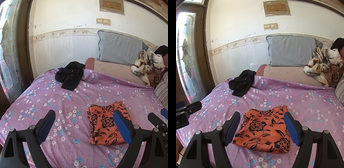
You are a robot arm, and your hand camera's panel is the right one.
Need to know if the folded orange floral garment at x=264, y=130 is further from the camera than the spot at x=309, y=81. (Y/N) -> N
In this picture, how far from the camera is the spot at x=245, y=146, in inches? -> The z-distance from the camera to the spot at x=245, y=146 is 8.6 in.
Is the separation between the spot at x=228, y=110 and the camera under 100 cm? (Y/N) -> Y
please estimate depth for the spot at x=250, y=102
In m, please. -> Relative to the camera, the spot at x=250, y=102 sits at a depth of 0.590 m.
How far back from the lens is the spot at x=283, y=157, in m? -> In this image, the depth of the spot at x=283, y=157 is roughly 0.194 m.
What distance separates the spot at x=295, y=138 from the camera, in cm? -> From the viewpoint of this photo, the spot at x=295, y=138 is 6.6 cm away.
